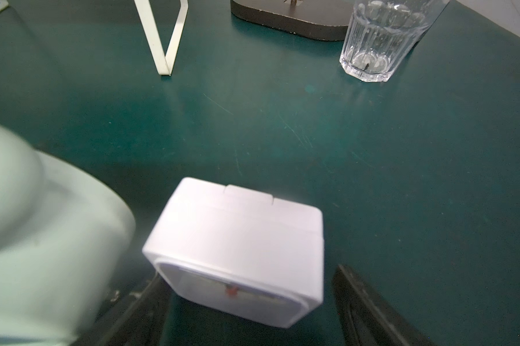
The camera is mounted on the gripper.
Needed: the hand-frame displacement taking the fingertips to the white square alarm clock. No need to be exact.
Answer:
6 millimeters left, 33 millimeters up, 12 millimeters back
